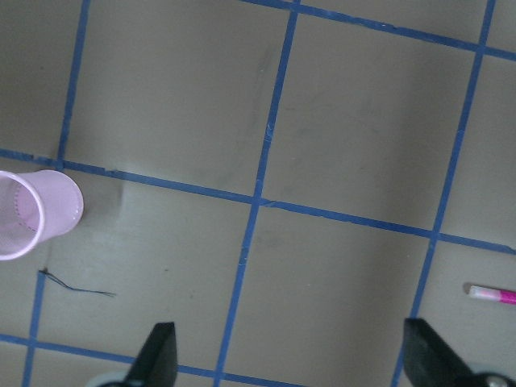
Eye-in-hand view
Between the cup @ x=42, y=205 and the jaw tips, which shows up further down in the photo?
the jaw tips

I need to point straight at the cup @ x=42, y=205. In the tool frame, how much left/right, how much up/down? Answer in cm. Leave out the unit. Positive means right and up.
[-22.7, 2.3]

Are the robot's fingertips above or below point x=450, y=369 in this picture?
above

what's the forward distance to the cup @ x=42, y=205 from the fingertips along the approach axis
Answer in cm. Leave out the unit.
21.2

